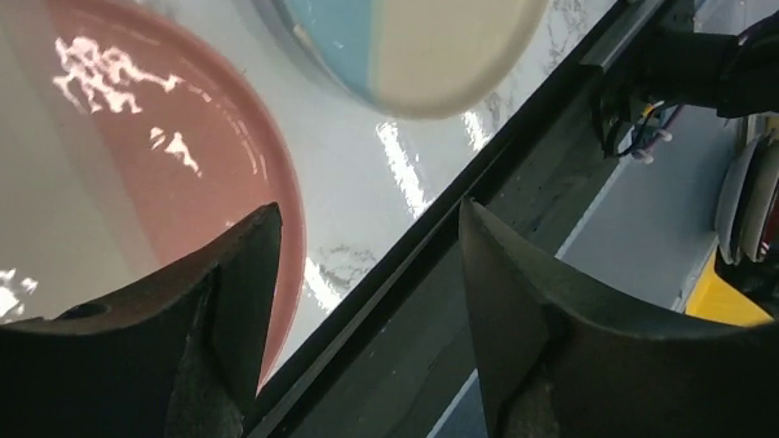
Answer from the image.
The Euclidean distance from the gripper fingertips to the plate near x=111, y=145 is 0.090 m.
